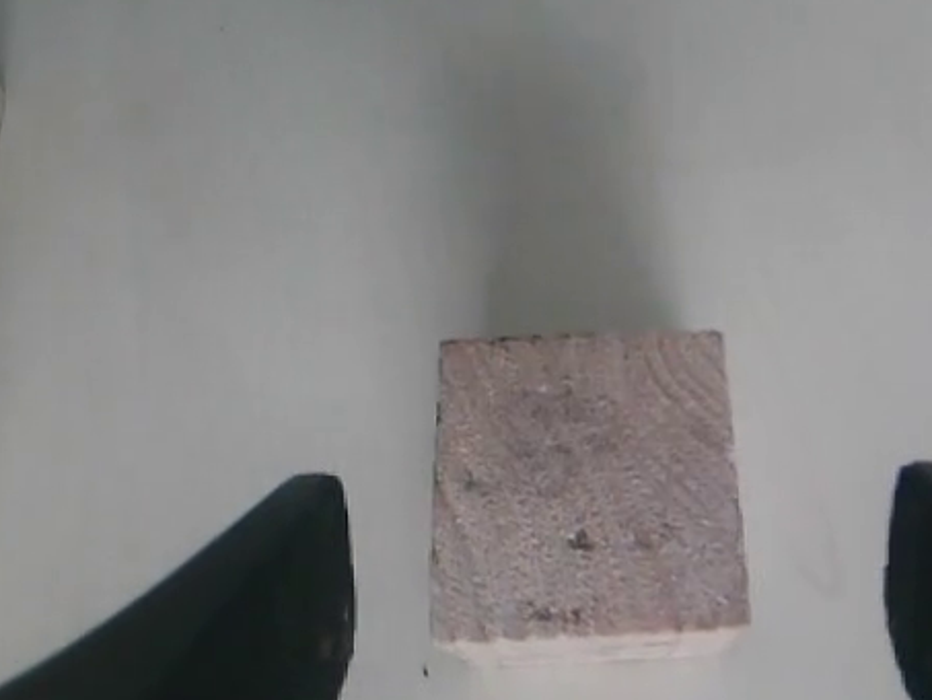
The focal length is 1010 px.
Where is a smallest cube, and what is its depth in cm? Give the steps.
Pixel: (585, 486)
Edge pixels: (436, 504), (738, 492)
Size in pixels = √((738 - 436)² + (504 - 492)²) = 302 px
Actual size ≈ 5.0 cm
Distance = focal length · actual size / size in pixels = 1010 · 5.0 / 302 = 16.7 cm
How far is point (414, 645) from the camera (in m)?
0.206
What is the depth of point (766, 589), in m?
0.210
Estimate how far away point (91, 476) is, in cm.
22.2
